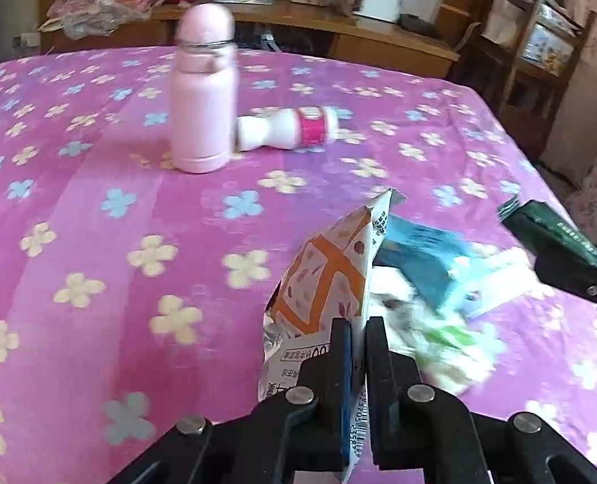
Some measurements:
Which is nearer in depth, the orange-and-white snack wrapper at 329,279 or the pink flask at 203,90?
The orange-and-white snack wrapper is nearer the lens.

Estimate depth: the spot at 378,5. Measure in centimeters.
Approximately 130.2 cm.

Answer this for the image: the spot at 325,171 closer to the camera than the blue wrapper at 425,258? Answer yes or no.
No.

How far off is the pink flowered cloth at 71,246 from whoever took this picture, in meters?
0.263 m from the camera.

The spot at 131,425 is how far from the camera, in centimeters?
I'd estimate 18.0 cm.

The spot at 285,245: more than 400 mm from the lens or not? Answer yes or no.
No.

